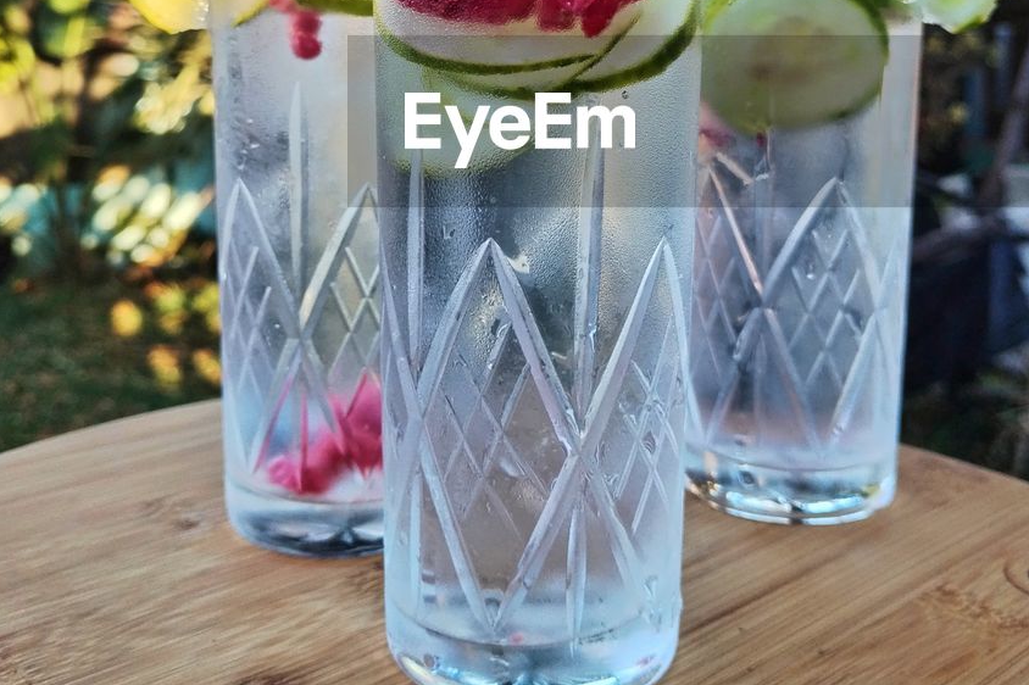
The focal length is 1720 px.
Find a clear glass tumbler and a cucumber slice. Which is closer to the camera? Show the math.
Clear glass tumbler: at (538, 282), depth: about 30.5 cm
Cucumber slice: at (791, 53), depth: about 38.7 cm
Comparison: 30.5 < 38.7
Closer to the camera: clear glass tumbler
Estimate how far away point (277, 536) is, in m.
0.37
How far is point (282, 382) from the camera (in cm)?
36.9
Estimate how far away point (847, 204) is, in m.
0.40
